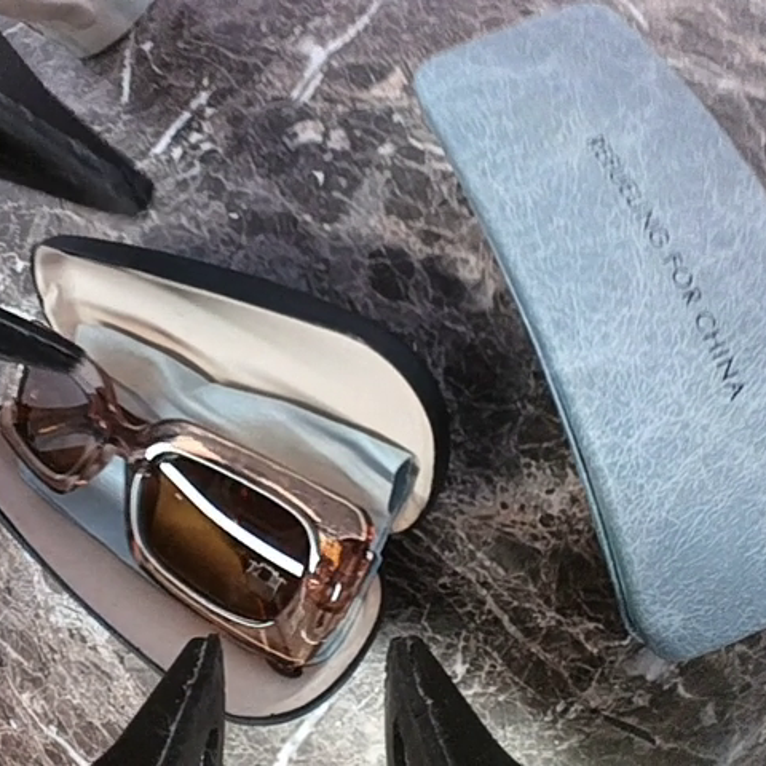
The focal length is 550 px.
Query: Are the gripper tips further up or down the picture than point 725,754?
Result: up
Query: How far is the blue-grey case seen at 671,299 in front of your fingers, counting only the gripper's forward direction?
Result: 1.2 in
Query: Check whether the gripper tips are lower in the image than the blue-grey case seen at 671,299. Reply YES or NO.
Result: YES
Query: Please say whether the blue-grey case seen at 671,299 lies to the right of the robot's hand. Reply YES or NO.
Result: YES
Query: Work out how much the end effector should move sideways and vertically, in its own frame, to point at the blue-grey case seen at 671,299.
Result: right by 2.9 in; up by 2.5 in
